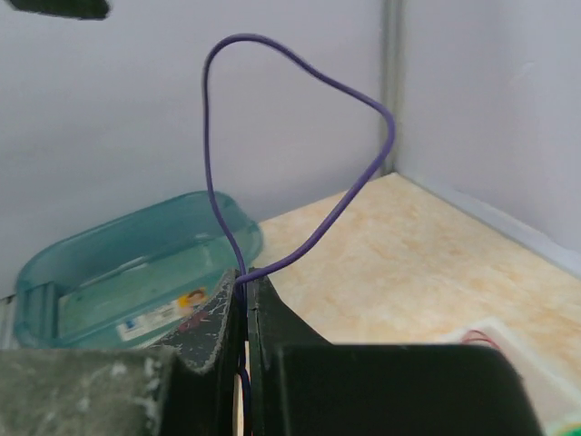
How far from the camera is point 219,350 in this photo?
7.2 centimetres

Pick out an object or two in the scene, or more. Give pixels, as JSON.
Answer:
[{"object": "thin purple cable", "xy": [206, 118]}]

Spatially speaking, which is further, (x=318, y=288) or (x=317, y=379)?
(x=318, y=288)

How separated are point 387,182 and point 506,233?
248mm

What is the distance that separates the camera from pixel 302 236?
28.07 inches

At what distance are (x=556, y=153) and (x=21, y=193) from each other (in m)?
0.801

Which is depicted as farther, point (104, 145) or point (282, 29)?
point (282, 29)

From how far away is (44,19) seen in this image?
50.3 cm

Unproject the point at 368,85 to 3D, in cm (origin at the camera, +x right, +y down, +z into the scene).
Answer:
(15.2, -26.2, 79.3)

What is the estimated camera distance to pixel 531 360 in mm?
392

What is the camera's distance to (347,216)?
74.8cm

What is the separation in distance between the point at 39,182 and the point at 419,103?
0.689 meters

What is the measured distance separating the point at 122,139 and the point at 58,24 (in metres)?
0.181

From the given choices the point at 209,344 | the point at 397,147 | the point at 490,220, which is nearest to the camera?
the point at 209,344

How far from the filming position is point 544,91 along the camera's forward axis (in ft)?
1.849

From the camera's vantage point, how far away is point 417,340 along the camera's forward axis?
512 mm

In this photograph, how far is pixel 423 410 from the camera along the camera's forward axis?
31 millimetres

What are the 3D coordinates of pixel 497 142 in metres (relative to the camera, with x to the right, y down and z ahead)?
(0.331, -0.122, 0.658)
